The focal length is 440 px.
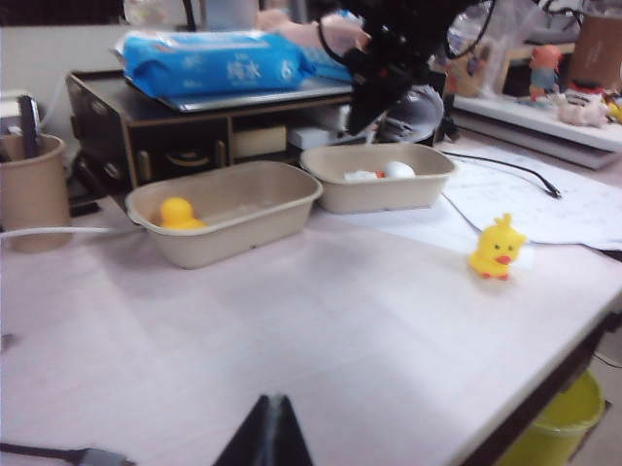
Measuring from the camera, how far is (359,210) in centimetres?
51.2

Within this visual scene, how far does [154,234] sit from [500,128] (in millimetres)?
641

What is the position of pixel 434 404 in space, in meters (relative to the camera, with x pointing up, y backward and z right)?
(-0.111, -0.288, 0.075)

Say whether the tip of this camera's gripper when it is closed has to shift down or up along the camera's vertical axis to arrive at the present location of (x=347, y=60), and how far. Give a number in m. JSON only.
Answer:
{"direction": "up", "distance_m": 0.185}

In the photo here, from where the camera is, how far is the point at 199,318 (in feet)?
1.135

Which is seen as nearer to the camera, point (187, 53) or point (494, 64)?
point (187, 53)

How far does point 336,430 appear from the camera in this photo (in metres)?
0.268

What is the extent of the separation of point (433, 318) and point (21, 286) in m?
0.341

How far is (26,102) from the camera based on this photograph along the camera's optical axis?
40.2 centimetres

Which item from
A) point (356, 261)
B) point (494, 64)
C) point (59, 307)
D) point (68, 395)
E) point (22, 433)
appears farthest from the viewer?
point (494, 64)

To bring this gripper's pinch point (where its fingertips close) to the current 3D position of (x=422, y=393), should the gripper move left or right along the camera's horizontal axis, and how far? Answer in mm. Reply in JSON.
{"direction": "right", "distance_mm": 78}

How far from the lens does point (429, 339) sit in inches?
13.38

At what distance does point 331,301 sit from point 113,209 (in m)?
0.277

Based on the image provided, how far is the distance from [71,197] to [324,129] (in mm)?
312

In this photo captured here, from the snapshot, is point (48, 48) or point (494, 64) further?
point (494, 64)

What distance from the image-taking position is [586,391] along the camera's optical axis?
35.09 inches

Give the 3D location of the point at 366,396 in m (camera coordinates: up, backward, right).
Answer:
(-0.107, -0.291, 0.031)

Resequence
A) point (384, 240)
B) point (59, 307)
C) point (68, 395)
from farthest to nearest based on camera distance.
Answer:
point (384, 240), point (59, 307), point (68, 395)

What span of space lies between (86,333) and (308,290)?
17.3 cm

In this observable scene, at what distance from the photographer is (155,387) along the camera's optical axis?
28.8 centimetres

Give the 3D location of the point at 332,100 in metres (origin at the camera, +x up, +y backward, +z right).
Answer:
(0.166, -0.546, 0.017)

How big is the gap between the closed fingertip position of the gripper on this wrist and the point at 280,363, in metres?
0.223

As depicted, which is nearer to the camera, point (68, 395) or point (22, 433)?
point (22, 433)

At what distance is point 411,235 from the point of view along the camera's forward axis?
47.7 cm

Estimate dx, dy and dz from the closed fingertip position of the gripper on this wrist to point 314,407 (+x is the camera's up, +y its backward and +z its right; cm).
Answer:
(-7.2, -18.6, 0.6)

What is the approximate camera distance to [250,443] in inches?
3.18

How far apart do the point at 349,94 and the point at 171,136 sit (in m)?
0.240
